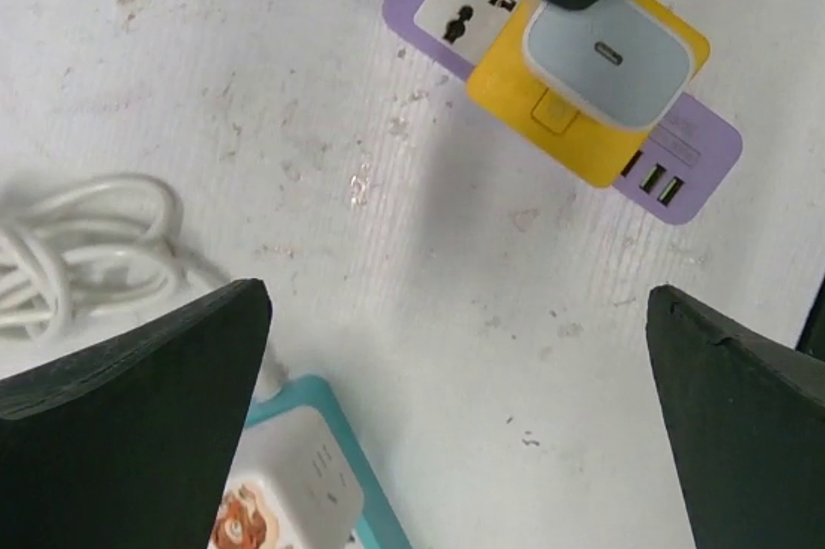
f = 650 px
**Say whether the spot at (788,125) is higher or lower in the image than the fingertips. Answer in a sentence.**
The spot at (788,125) is higher in the image.

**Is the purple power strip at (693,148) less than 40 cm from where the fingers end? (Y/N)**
Y

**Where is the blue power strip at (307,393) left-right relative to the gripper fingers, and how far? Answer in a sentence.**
Relative to the jaws, the side-to-side position of the blue power strip at (307,393) is 7.7 cm to the left.

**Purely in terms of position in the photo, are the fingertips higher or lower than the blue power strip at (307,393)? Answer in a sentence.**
The fingertips are higher in the photo.

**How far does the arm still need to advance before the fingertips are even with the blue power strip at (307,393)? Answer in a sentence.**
Along the tool axis, the blue power strip at (307,393) sits beyond the tool tip by 4.9 cm.

